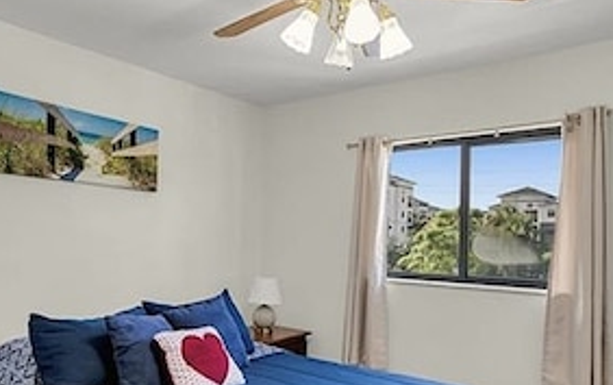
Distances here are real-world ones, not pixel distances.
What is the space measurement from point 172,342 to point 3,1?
5.93ft

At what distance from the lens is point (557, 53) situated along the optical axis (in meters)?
3.20

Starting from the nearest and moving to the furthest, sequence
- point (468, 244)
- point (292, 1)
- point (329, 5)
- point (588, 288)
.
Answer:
1. point (292, 1)
2. point (329, 5)
3. point (588, 288)
4. point (468, 244)

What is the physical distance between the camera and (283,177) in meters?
4.31

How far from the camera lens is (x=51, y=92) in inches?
117

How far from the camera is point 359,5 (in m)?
1.76

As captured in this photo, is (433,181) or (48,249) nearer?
(48,249)

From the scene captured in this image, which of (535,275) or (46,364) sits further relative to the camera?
(535,275)

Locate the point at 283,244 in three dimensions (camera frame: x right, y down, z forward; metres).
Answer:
(-0.20, 0.44, 4.25)

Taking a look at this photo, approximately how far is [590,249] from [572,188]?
35 centimetres

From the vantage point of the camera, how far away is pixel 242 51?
3.18m

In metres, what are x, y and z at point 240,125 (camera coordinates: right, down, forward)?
(-0.54, -0.51, 4.26)

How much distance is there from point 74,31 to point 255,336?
7.49 ft

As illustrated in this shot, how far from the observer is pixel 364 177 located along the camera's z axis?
3.77 metres

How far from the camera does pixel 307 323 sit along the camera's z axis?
405cm

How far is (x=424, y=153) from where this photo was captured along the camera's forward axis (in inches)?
148

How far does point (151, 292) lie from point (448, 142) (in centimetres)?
223

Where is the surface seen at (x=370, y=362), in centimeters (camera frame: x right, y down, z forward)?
(43, 119, 359)

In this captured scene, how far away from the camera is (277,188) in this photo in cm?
435

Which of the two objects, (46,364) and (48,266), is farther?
(48,266)

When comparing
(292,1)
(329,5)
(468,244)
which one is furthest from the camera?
(468,244)

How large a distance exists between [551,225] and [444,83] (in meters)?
1.13

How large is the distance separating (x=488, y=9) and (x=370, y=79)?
47.8 inches
